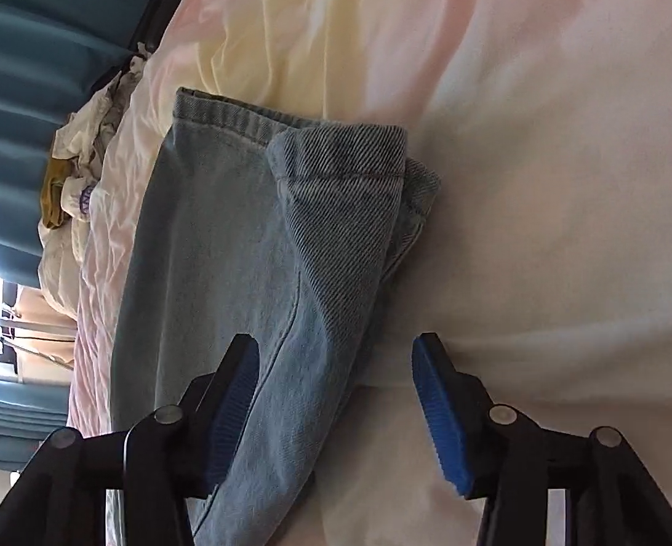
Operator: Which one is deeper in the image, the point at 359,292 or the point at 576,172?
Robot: The point at 359,292, by depth.
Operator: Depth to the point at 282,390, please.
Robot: 15.1 cm, roughly.
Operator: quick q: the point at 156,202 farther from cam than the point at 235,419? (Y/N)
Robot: Y
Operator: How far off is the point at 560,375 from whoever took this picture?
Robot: Maybe 8.4 cm.
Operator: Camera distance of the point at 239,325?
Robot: 19.3 cm.
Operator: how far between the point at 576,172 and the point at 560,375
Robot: Around 5.5 cm.
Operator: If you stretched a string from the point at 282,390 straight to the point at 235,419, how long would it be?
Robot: My estimate is 6.1 cm.
